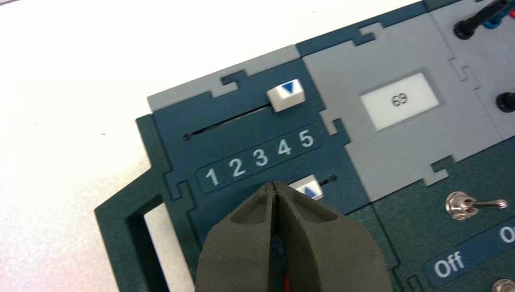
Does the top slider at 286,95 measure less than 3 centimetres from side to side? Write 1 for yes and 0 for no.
1

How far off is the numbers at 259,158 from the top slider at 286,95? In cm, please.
3.9 centimetres

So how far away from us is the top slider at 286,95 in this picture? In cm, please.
14.7 centimetres

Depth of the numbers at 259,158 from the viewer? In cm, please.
15.4 centimetres

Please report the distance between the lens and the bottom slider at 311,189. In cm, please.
14.5 centimetres

